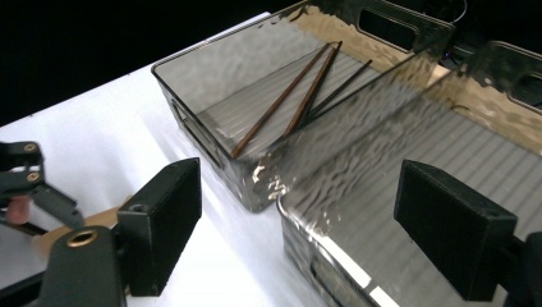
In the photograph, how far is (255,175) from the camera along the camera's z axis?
0.20 metres

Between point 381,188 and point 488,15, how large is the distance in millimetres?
1425

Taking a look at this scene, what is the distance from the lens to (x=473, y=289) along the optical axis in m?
0.07

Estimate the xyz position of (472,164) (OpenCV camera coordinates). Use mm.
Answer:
(188, 10, 257)

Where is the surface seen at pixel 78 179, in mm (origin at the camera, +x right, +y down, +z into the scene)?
(-196, 27, 282)

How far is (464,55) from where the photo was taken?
4.217ft

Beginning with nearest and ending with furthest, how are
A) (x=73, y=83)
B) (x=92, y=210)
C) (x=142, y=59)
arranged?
1. (x=92, y=210)
2. (x=73, y=83)
3. (x=142, y=59)

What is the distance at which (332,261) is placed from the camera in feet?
0.46

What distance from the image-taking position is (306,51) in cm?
38.0

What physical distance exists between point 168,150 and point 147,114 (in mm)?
69

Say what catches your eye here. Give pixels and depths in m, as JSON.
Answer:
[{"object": "thin brown chopsticks", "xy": [283, 96], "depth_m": 0.331}]

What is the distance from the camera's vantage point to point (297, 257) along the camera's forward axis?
0.635ft

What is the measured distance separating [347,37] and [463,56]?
4.084 feet

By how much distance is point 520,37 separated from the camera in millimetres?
1152

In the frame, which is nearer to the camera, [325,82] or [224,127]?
[224,127]

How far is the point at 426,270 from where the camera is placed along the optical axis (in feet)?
0.67

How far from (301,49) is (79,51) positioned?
1.142 ft

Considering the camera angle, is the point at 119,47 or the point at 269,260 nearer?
the point at 269,260
